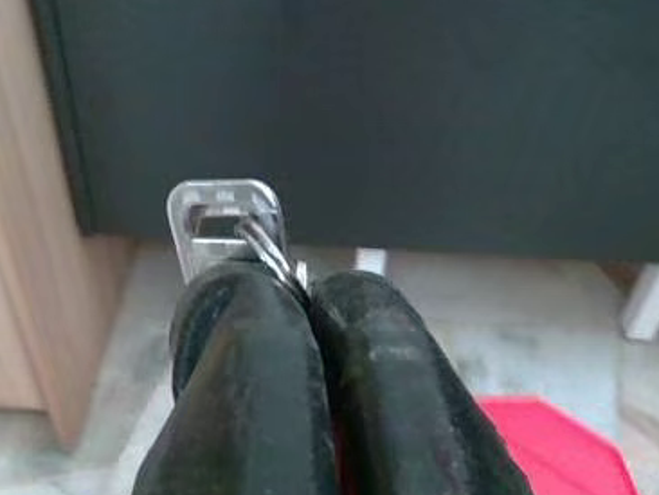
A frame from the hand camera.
(1) What's nearer the camera in this picture, the point at [301, 290] or the point at [92, 193]?
Solution: the point at [301, 290]
(2) What depth does the camera see the point at [398, 301] at in millimetres? No need to be exact. Write numbers in words.
Solution: eighty-four millimetres
(3) Which is the more distant of the point at [470, 353] and the point at [9, 218]?
Solution: the point at [470, 353]
